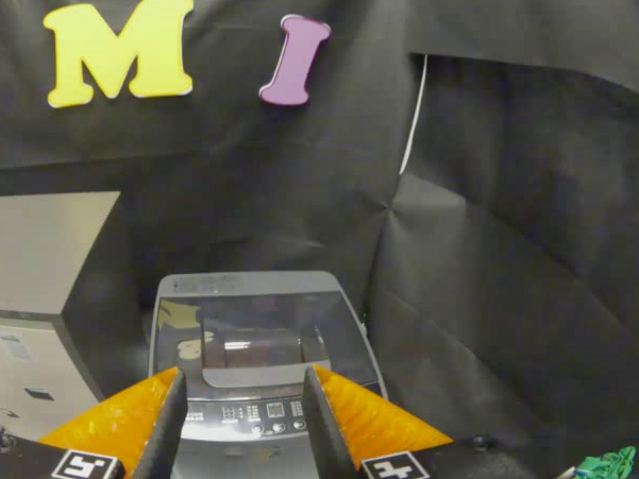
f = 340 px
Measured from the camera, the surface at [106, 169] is 29.0 inches away.
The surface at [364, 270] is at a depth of 42.9 inches.
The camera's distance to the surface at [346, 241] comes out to 42.6 inches.
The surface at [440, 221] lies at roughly 33.9 inches from the camera.
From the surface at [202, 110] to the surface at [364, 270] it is 28.3 inches.
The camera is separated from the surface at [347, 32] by 28.6 inches.
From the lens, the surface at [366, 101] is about 33.5 inches away.
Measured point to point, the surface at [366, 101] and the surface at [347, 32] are 8.9 inches apart.
